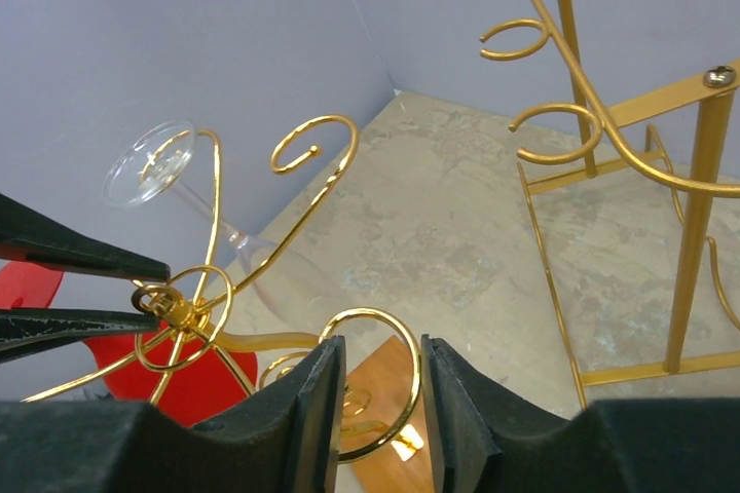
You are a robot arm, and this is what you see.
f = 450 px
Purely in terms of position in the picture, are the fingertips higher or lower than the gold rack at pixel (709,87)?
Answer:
Lower.
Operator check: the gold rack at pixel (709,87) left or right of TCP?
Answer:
Right.
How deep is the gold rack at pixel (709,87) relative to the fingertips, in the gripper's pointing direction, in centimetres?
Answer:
Around 6.7 centimetres.
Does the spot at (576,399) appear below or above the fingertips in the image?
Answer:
Below.
